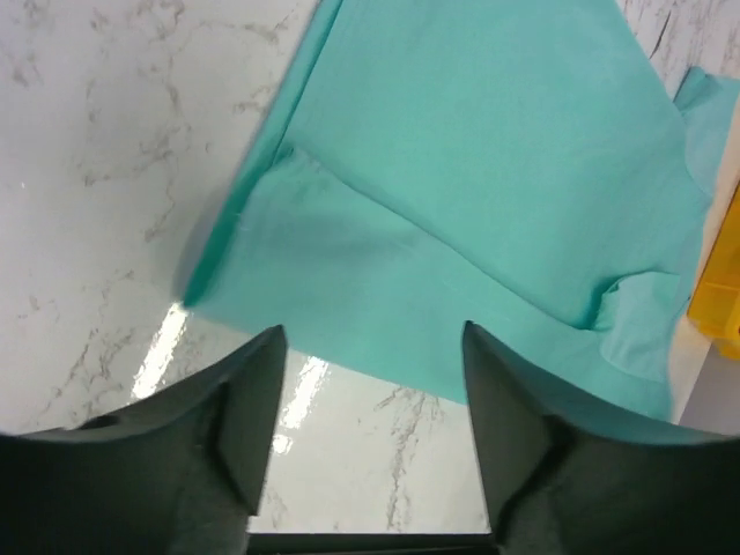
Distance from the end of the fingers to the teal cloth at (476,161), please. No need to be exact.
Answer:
Approximately 198 mm
